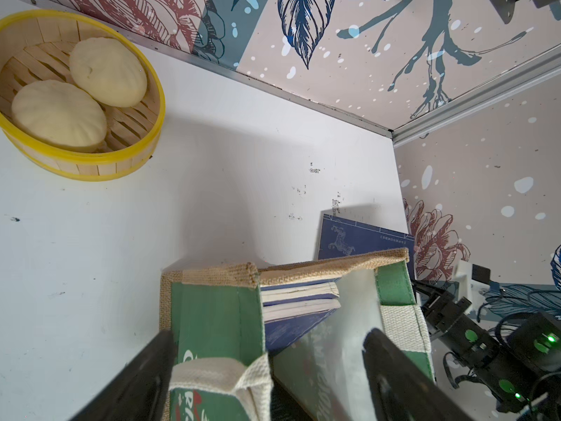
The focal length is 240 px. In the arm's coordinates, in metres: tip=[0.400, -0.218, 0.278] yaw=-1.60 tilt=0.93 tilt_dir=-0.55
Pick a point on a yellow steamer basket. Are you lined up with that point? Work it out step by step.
Yellow steamer basket: pixel (25, 47)
Where the gripper would land if it went straight down: (155, 301)
Offset right in the image ≈ -0.171 m
Offset up in the image ≈ 0.254 m
Image right, in the arm's axes = (cos(yaw), sin(yaw)) = (cos(-1.60), sin(-1.60)) = (-0.029, -1.000)
Image up, in the arm's axes = (-sin(yaw), cos(yaw)) = (1.000, -0.029)
Move = offset right × image right + offset up × image up = -0.171 × (-0.029, -1.000) + 0.254 × (1.000, -0.029) = (0.259, 0.164) m
New position = tip + move = (0.400, -0.218) + (0.259, 0.164) = (0.659, -0.054) m
Length of the move = √(0.259² + 0.164²) = 0.307 m
Lined up (within 0.02 m)? 0.307 ≥ 0.02, so no
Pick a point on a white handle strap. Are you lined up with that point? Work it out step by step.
White handle strap: pixel (223, 376)
Where the gripper would land if it went straight down: (155, 301)
Offset right in the image ≈ 0.004 m
Offset up in the image ≈ -0.025 m
Image right, in the arm's axes = (cos(yaw), sin(yaw)) = (cos(-1.60), sin(-1.60)) = (-0.029, -1.000)
Image up, in the arm's axes = (-sin(yaw), cos(yaw)) = (1.000, -0.029)
Move = offset right × image right + offset up × image up = 0.004 × (-0.029, -1.000) + (-0.025) × (1.000, -0.029) = (-0.025, -0.003) m
New position = tip + move = (0.400, -0.218) + (-0.025, -0.003) = (0.375, -0.221) m
Length of the move = √((-0.025)² + (-0.003)²) = 0.025 m
Lined up (within 0.02 m)? 0.025 ≥ 0.02, so no
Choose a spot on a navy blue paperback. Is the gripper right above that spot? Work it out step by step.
Navy blue paperback: pixel (350, 237)
Where the gripper would land if it went straight down: (155, 301)
Offset right in the image ≈ 0.366 m
Offset up in the image ≈ 0.109 m
Image right, in the arm's axes = (cos(yaw), sin(yaw)) = (cos(-1.60), sin(-1.60)) = (-0.029, -1.000)
Image up, in the arm's axes = (-sin(yaw), cos(yaw)) = (1.000, -0.029)
Move = offset right × image right + offset up × image up = 0.366 × (-0.029, -1.000) + 0.109 × (1.000, -0.029) = (0.098, -0.369) m
New position = tip + move = (0.400, -0.218) + (0.098, -0.369) = (0.498, -0.587) m
Length of the move = √(0.098² + (-0.369)²) = 0.382 m
Lined up (within 0.02 m)? 0.382 ≥ 0.02, so no
